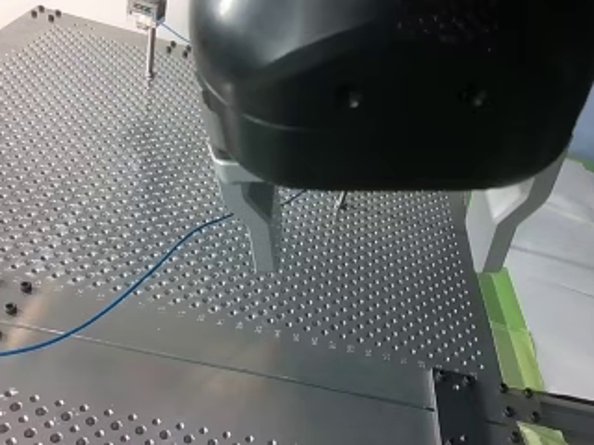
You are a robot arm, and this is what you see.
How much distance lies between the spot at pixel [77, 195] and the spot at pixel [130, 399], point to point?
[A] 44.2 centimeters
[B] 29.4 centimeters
[B]
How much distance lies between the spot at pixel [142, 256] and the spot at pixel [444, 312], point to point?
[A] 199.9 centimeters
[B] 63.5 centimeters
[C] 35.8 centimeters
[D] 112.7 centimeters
[C]
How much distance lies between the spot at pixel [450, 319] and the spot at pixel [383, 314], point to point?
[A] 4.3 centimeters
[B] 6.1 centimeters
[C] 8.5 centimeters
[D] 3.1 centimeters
[C]
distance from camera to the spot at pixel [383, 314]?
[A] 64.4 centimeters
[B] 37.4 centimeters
[A]
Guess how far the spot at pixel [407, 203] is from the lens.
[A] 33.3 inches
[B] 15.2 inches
[A]
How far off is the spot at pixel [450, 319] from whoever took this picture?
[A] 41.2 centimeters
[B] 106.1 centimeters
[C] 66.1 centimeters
[C]
